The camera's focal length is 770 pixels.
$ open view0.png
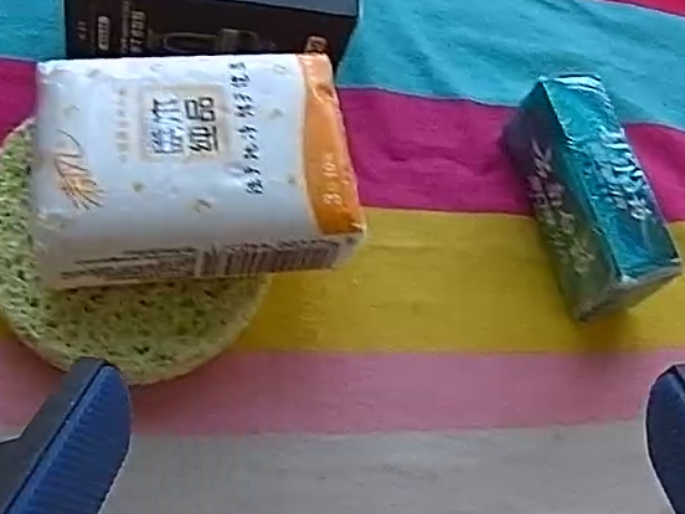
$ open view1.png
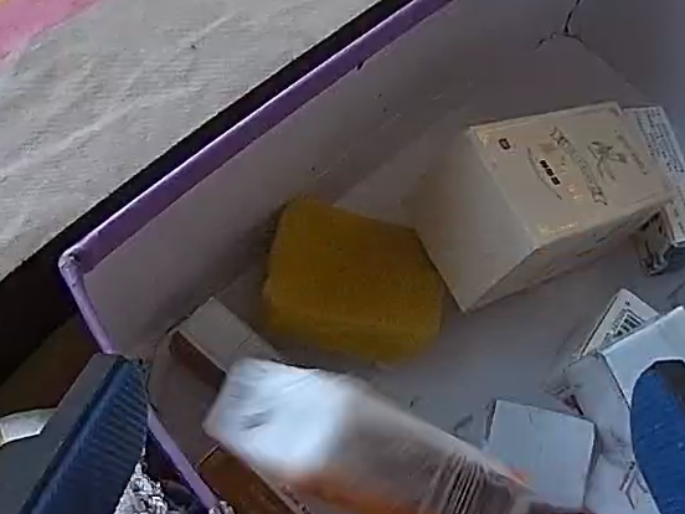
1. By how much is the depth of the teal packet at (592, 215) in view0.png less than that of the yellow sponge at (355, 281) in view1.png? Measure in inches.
2.7 in
